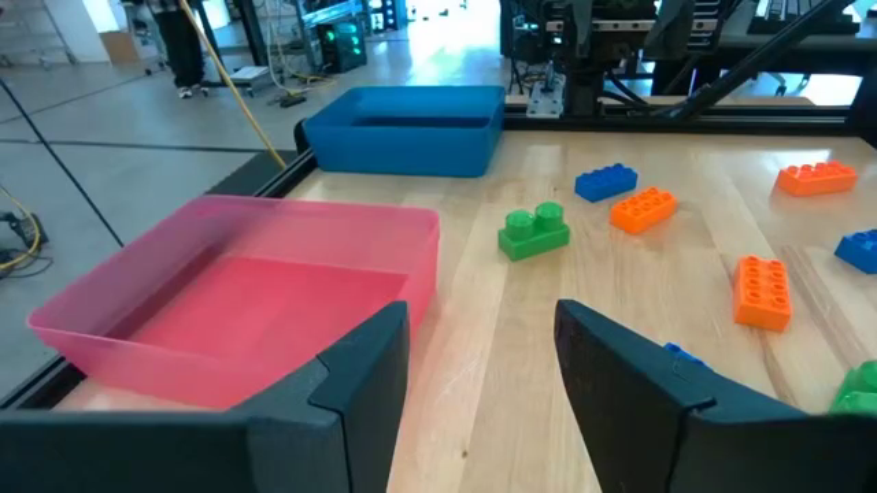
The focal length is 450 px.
Query: A tray lid slides in from the camera's right side. Which is hidden last: the small green studded brick @ column 535, row 234 or the orange block @ column 762, row 301?
Result: the small green studded brick
Query: If I'm facing the camera, should I look to my right or left of the orange block @ column 762, row 301 to find the blue block @ column 607, row 182?
Result: right
Query: Does the orange block @ column 762, row 301 fail to be nearer the lens than the blue block @ column 607, row 182?
Result: no
